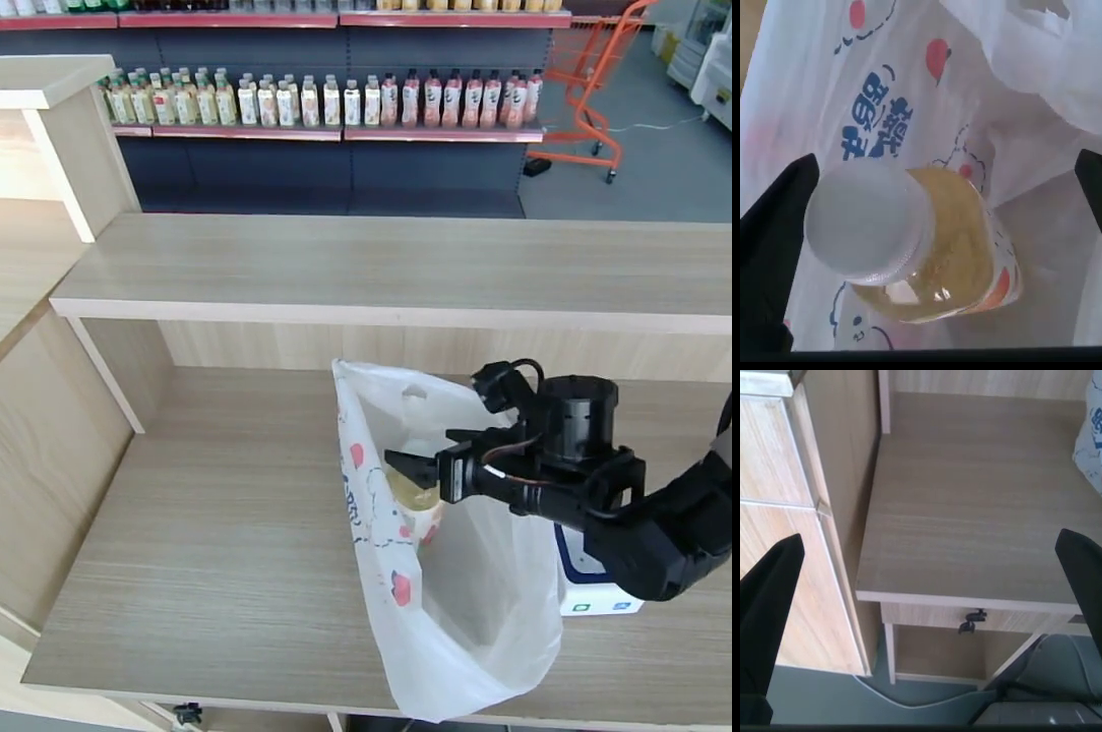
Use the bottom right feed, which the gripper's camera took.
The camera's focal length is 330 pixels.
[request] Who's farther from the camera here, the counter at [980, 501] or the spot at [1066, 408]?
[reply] The spot at [1066, 408]
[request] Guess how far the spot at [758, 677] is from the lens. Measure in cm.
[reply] ~9.1 centimeters
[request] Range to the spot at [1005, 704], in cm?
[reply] ~98.7 centimeters
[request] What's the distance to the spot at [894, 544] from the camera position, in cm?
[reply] ~45.4 centimeters
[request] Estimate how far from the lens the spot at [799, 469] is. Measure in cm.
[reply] ~29.8 centimeters
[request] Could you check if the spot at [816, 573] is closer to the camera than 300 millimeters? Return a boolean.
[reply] False
